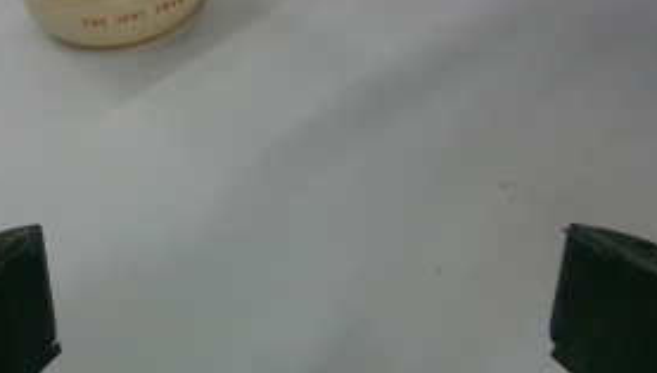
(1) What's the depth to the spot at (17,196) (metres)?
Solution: 0.207 m
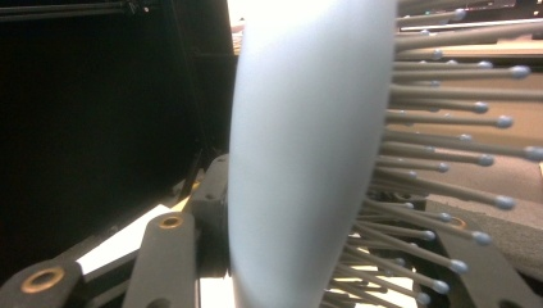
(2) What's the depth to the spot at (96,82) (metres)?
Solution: 1.092 m
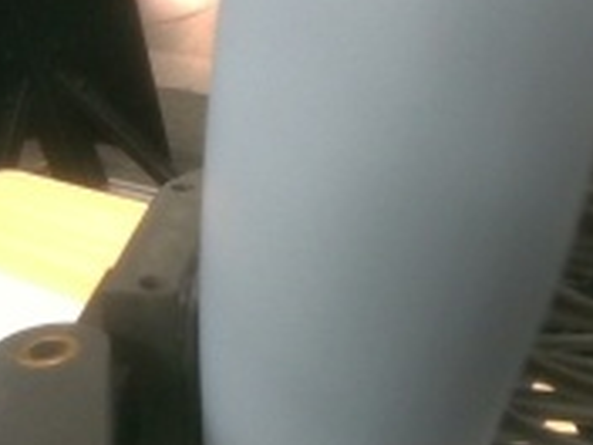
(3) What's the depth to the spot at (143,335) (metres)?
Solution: 0.081 m
